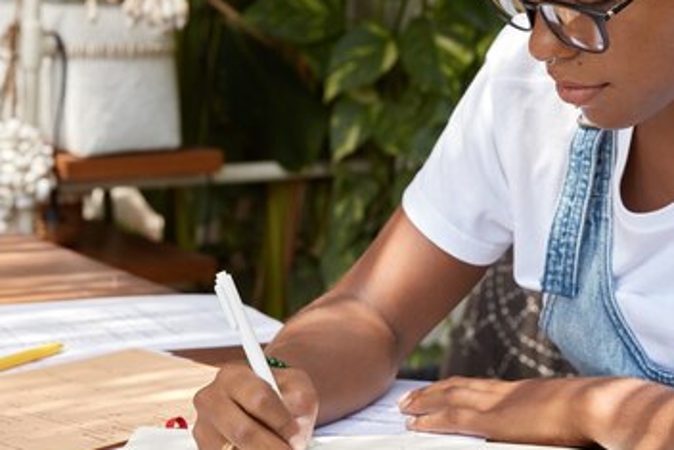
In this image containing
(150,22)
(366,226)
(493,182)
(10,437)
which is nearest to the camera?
(10,437)

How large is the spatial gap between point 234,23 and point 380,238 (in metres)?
1.41

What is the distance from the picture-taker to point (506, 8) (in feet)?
4.46

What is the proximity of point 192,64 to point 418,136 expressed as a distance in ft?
1.78

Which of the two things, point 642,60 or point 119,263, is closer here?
point 642,60

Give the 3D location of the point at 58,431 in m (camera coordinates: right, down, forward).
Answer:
(-0.21, 0.16, 1.28)

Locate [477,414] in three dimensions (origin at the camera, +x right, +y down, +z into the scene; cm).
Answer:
(11, 15, 131)

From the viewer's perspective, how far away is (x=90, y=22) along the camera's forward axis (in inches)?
103

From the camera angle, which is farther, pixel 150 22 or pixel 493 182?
pixel 150 22

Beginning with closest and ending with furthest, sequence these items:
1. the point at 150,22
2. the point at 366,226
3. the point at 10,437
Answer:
1. the point at 10,437
2. the point at 150,22
3. the point at 366,226

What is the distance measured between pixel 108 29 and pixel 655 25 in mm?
1468

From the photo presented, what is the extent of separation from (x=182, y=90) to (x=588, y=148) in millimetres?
1680

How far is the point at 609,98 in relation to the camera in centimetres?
132

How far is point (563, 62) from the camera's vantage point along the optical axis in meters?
1.30

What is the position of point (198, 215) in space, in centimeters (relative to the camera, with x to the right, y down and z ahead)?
(-26, -2, 319)

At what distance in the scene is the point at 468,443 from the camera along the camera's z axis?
4.17 ft

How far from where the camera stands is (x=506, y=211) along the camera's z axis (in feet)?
5.38

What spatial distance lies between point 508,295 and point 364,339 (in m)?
0.33

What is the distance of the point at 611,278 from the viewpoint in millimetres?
1477

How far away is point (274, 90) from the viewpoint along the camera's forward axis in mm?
3008

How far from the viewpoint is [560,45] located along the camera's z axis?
1291 mm

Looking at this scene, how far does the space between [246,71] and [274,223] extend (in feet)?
0.99
